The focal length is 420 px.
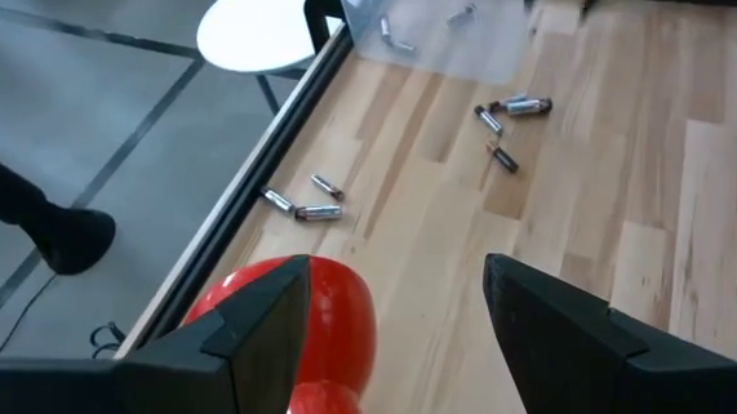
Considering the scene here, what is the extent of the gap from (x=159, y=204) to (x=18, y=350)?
26.06 inches

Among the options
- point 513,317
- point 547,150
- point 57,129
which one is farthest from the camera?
point 57,129

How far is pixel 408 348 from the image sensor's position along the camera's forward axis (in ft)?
1.204

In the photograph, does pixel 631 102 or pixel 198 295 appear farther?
pixel 631 102

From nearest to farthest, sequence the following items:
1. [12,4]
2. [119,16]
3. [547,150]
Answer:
[547,150], [119,16], [12,4]

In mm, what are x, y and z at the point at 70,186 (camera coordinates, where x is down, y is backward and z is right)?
(-90, -1794, -1302)

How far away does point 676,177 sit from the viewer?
41.1cm

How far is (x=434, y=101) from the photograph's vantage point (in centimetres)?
51.3

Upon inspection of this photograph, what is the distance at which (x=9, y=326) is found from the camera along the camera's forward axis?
1.450m

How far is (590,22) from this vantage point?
54.5 cm

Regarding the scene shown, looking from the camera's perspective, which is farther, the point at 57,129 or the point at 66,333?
the point at 57,129

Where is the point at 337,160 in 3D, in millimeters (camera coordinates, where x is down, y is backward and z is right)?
(-54, -487, -36)

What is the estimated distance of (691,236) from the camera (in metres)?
0.379

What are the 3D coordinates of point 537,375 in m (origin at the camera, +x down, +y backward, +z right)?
(0.033, -0.082, 0.033)

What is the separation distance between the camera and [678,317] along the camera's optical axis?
1.136ft

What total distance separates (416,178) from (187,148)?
159.9 cm

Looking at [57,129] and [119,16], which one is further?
[119,16]

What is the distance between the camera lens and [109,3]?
261.2cm

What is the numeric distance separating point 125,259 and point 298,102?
1.337 meters

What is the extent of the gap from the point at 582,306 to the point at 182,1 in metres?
2.966

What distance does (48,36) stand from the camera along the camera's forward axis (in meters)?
2.499

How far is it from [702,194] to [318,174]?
38.8 cm

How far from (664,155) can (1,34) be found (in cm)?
356.2
